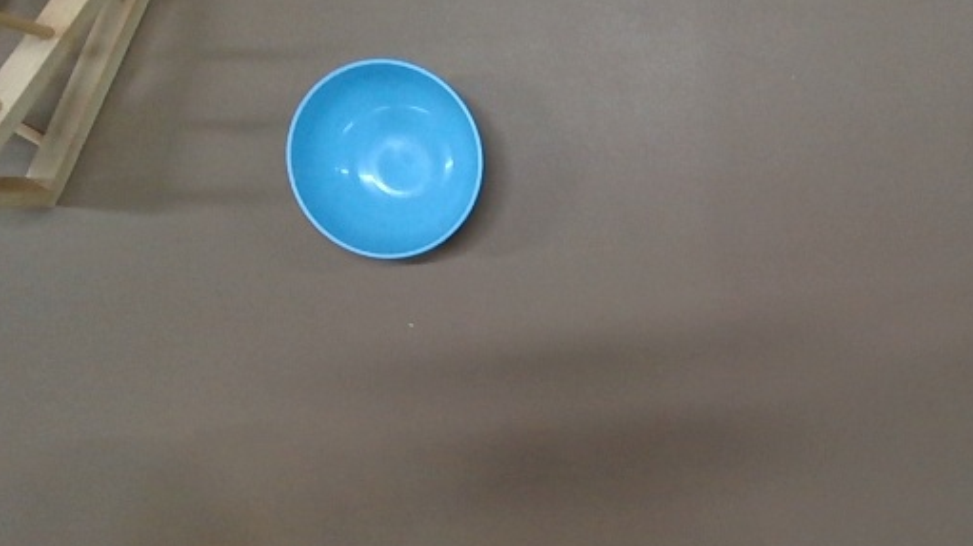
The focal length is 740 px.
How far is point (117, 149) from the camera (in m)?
0.55
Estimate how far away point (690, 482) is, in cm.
59.9
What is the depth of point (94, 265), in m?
0.57
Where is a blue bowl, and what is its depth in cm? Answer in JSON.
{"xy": [383, 139], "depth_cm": 53.8}
